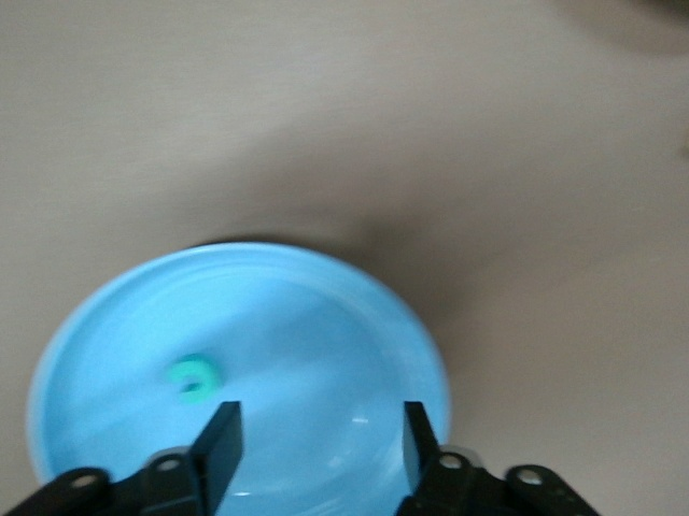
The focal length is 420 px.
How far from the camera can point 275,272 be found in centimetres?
19.8

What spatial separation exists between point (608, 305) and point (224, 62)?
9.57 inches

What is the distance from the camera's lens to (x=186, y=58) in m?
0.183

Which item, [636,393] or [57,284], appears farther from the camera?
[636,393]

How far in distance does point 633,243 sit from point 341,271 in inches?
6.68

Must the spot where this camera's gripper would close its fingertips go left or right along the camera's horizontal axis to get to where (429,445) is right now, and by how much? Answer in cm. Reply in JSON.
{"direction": "right", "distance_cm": 3.4}

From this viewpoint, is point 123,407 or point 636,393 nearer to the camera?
point 123,407

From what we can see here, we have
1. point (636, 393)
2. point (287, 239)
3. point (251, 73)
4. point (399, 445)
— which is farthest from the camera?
point (636, 393)

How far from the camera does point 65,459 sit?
0.202 meters

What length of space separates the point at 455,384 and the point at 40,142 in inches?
9.54

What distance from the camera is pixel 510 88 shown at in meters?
0.204

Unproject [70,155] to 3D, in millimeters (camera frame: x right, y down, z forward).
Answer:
(-126, -49, 187)

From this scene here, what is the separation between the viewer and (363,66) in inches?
7.58

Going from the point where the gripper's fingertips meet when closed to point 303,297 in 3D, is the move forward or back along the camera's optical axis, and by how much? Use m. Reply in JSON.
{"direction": "forward", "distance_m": 0.042}

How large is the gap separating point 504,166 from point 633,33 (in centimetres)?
8.8

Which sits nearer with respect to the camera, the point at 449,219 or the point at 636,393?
the point at 449,219

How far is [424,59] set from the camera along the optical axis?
0.195 m

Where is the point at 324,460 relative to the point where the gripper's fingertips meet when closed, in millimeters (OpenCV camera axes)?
(-3, 50, 71)

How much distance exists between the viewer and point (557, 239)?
8.93 inches

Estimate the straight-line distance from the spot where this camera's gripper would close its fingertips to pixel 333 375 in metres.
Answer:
0.057

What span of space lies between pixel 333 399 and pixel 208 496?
11.2cm

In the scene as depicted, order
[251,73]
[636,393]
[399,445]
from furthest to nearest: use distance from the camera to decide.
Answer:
[636,393] > [399,445] > [251,73]

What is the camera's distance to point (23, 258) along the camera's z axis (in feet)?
0.643

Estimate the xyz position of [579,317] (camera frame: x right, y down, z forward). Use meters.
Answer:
(0.135, 0.032, 0.241)

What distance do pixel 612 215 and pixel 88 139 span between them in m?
0.267

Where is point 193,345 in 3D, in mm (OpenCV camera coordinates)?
(-78, 42, 211)

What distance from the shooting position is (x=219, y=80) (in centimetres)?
18.7
